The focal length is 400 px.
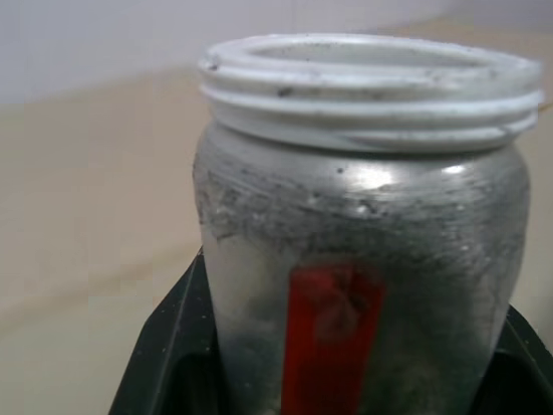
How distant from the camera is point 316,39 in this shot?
0.076 m

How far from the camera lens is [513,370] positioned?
2.42 inches

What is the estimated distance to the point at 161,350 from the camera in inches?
2.34

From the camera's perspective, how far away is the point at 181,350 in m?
0.059

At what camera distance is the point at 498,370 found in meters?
0.063

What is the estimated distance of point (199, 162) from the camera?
0.204 feet
